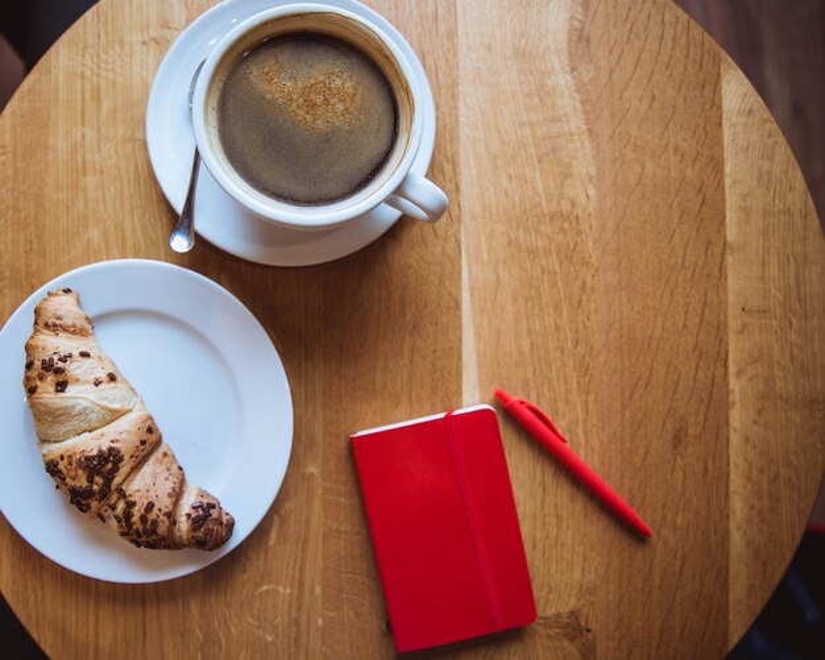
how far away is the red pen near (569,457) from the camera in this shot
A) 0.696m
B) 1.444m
A)
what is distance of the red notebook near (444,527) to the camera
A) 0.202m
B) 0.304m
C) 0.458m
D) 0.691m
D)
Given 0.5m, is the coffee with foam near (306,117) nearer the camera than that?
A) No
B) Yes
A)
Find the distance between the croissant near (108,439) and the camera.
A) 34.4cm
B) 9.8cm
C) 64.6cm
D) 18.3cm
C)
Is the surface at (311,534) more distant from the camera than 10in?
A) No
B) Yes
B)
